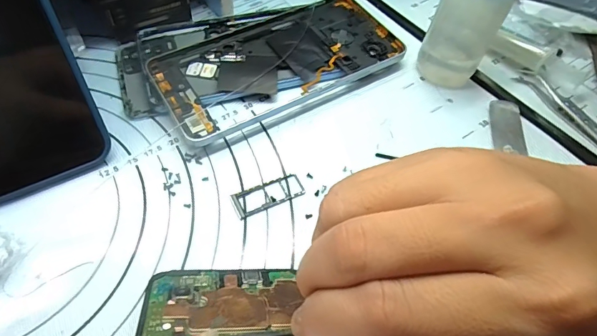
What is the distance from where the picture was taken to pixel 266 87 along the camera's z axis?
0.258 m

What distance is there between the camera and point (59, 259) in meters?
0.193

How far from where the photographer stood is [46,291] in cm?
18.5

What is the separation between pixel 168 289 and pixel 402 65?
211 mm

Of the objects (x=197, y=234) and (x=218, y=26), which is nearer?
(x=197, y=234)

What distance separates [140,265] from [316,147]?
0.381 feet

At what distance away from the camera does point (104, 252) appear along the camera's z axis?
198mm

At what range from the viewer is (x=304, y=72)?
0.887ft

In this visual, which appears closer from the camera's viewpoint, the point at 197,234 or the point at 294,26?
the point at 197,234

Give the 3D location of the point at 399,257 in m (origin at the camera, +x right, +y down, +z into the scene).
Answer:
(0.029, 0.026, 0.122)

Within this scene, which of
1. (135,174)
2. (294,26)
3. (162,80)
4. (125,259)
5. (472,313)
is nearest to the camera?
(472,313)

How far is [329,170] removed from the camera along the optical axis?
0.237 meters

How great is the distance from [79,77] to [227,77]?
0.298 ft

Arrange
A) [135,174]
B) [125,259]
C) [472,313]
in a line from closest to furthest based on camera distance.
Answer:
[472,313] → [125,259] → [135,174]

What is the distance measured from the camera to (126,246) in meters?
0.202

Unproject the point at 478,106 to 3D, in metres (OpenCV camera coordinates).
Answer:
(0.115, -0.040, 0.273)

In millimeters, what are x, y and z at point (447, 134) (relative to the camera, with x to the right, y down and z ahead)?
(92, -21, 262)

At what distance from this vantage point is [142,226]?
21.0 centimetres

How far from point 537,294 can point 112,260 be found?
17.4cm

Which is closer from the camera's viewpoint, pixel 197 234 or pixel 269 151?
pixel 197 234

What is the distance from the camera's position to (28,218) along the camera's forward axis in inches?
7.98

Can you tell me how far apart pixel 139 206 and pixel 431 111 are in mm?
188

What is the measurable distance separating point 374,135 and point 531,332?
6.19 inches
